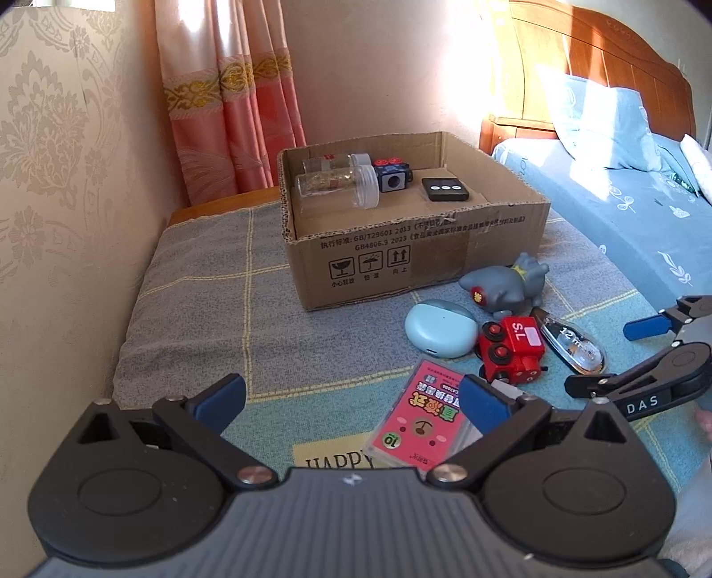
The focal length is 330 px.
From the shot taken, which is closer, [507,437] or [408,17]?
[507,437]

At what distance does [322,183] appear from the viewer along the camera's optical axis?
367 millimetres

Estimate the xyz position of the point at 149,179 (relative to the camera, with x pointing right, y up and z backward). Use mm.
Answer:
(-310, 183, -416)

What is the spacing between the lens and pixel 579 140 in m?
0.843

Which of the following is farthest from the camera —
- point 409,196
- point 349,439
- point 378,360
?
point 409,196

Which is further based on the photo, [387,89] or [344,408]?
[387,89]

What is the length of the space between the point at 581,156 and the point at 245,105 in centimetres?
103.3

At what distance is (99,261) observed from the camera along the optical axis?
0.899 ft

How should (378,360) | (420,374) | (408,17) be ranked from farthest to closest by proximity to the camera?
(408,17), (378,360), (420,374)

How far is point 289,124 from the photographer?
2.240 feet

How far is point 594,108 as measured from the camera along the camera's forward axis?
81.3 cm

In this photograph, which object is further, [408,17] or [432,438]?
[408,17]

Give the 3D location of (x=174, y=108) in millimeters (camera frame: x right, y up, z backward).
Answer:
(-302, 324, -436)

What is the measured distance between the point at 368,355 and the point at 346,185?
0.218 meters

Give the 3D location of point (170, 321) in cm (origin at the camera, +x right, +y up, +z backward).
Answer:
(-17.3, -2.1, -28.3)

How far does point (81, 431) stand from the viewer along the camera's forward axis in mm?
61

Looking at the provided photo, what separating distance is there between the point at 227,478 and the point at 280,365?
0.206 meters

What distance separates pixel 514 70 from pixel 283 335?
115.3 cm

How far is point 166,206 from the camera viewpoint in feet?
1.560

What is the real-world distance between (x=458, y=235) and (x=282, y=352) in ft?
0.586

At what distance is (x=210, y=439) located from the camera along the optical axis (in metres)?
0.072

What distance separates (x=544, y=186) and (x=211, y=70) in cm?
88.0

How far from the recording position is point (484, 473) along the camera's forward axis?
0.187ft
